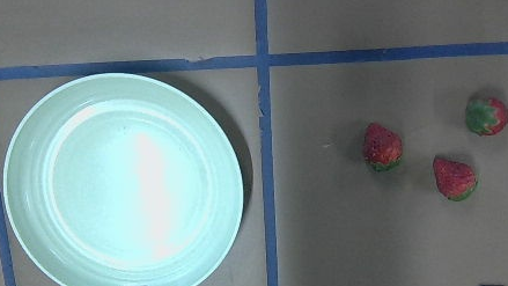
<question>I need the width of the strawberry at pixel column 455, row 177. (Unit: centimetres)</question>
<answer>approx. 3.3 cm</answer>
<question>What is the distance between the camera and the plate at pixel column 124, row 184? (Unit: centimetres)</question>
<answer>approx. 46.0 cm</answer>
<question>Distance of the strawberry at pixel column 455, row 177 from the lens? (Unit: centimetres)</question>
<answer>approx. 43.7 cm</answer>
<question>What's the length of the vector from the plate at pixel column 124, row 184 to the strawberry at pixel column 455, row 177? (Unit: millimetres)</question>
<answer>approx. 274 mm</answer>
